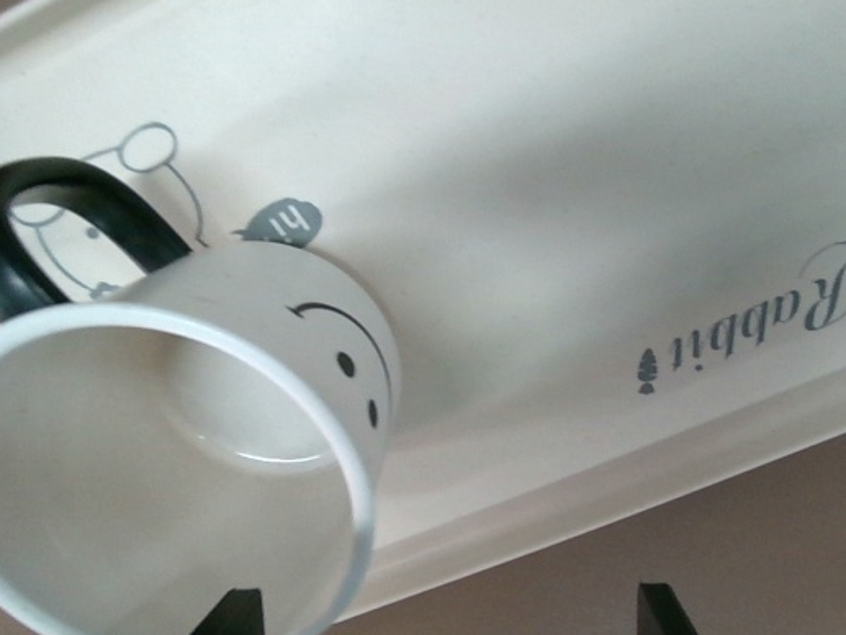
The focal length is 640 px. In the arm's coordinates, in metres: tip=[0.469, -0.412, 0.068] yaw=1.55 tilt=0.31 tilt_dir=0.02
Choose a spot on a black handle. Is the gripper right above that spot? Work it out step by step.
Black handle: at (58, 231)
Spot straight below the gripper: (462, 452)
Offset right in the image: about -0.125 m
Offset up in the image: about 0.083 m
Image right, in the arm's axes = (cos(yaw), sin(yaw)) = (cos(1.55), sin(1.55)) = (0.021, 1.000)
Image up, in the arm's axes = (-sin(yaw), cos(yaw)) = (-1.000, 0.021)
Move = offset right * image right + offset up * image up = -0.125 * (0.021, 1.000) + 0.083 * (-1.000, 0.021) = (-0.086, -0.123) m
Target = tip + move = (0.469, -0.412) + (-0.086, -0.123) = (0.383, -0.535) m
Distance to move = sqrt((-0.086)^2 + (-0.123)^2) = 0.150 m
Lined up (within 0.02 m)? 0.150 >= 0.02, so no
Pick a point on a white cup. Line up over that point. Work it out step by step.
White cup: at (180, 468)
Spot straight below the gripper: (462, 452)
Offset right in the image: about -0.090 m
Offset up in the image: about 0.011 m (as if seen from straight overhead; perspective puts the point's pixel below the landing spot)
Image right, in the arm's axes = (cos(yaw), sin(yaw)) = (cos(1.55), sin(1.55)) = (0.021, 1.000)
Image up, in the arm's axes = (-sin(yaw), cos(yaw)) = (-1.000, 0.021)
Move = offset right * image right + offset up * image up = -0.090 * (0.021, 1.000) + 0.011 * (-1.000, 0.021) = (-0.013, -0.090) m
Target = tip + move = (0.469, -0.412) + (-0.013, -0.090) = (0.456, -0.502) m
Distance to move = sqrt((-0.013)^2 + (-0.090)^2) = 0.091 m
Lined up before moving (within 0.02 m)? 0.091 >= 0.02, so no
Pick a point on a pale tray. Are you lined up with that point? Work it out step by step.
Pale tray: at (621, 207)
Spot straight below the gripper: (462, 452)
Offset right in the image: about 0.054 m
Offset up in the image: about 0.086 m
Image right, in the arm's axes = (cos(yaw), sin(yaw)) = (cos(1.55), sin(1.55)) = (0.021, 1.000)
Image up, in the arm's axes = (-sin(yaw), cos(yaw)) = (-1.000, 0.021)
Move = offset right * image right + offset up * image up = 0.054 * (0.021, 1.000) + 0.086 * (-1.000, 0.021) = (-0.085, 0.056) m
Target = tip + move = (0.469, -0.412) + (-0.085, 0.056) = (0.384, -0.356) m
Distance to move = sqrt((-0.085)^2 + 0.056^2) = 0.102 m
Lined up (within 0.02 m)? 0.102 >= 0.02, so no
